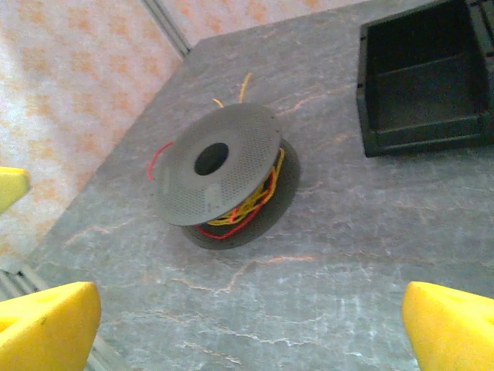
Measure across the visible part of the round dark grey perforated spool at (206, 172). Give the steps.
Actual span ≈ 19.2 cm
Edge pixels: (162, 217), (269, 110)
Span in pixels = sqrt((269 - 162)^2 + (217 - 110)^2) = 151 px
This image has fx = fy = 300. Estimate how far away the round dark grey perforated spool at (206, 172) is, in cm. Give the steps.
Depth = focal length * actual span / span in pixels = 300 * 19.2 / 151 = 38.1 cm
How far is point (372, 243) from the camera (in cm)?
30.1
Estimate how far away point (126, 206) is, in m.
0.545
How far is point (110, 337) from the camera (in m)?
0.389
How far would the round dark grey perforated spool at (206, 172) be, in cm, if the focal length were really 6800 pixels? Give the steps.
Depth = focal length * actual span / span in pixels = 6800 * 19.2 / 151 = 864.6 cm
